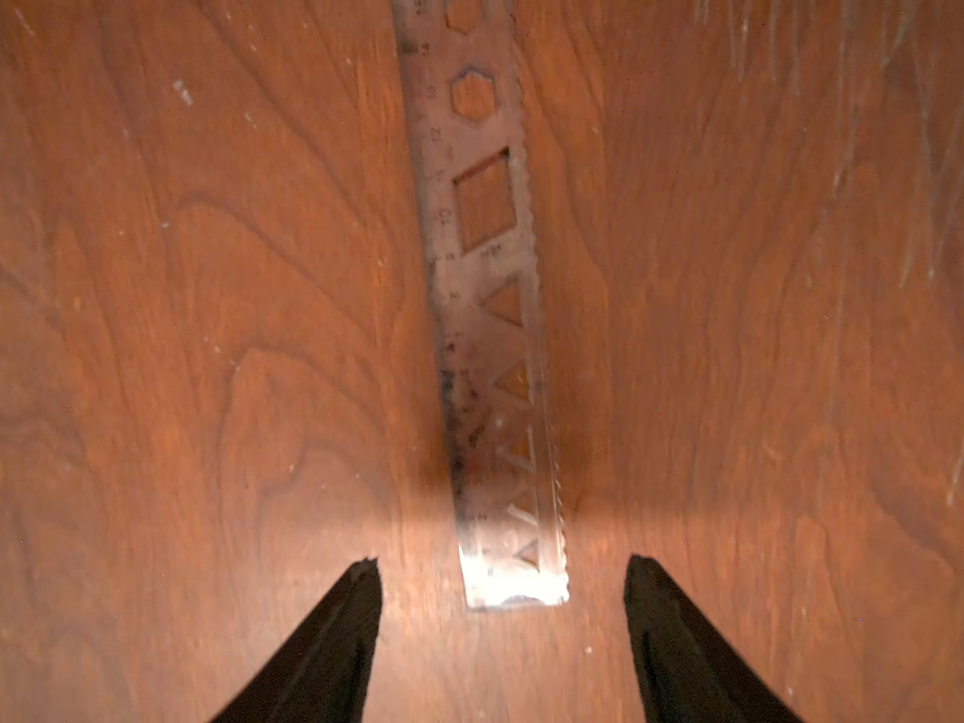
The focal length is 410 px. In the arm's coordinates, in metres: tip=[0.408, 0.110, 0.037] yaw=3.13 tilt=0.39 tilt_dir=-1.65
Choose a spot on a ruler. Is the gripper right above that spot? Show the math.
Ruler: pixel (455, 36)
Going straight down, the gripper lands at: (509, 533)
Gap right in the image: about -0.015 m
Gap up in the image: about 0.128 m
Image right, in the arm's axes = (cos(yaw), sin(yaw)) = (cos(3.13), sin(3.13)) = (-1.000, 0.012)
Image up, in the arm's axes = (-sin(yaw), cos(yaw)) = (-0.012, -1.000)
Move = gap right * image right + gap up * image up = -0.015 * (-1.000, 0.012) + 0.128 * (-0.012, -1.000) = (0.013, -0.128) m
Goal = tip + move = (0.408, 0.110) + (0.013, -0.128) = (0.421, -0.018) m
Distance to move = sqrt(0.013^2 + (-0.128)^2) = 0.129 m
Lined up (within 0.02 m)? 0.129 >= 0.02, so no
